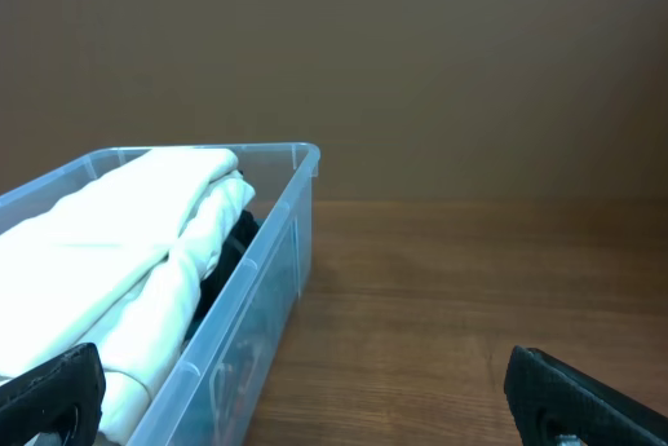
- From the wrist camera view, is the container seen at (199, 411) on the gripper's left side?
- Yes
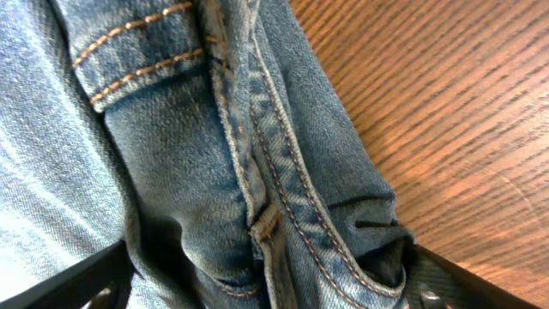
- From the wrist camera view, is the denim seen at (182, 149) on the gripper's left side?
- Yes
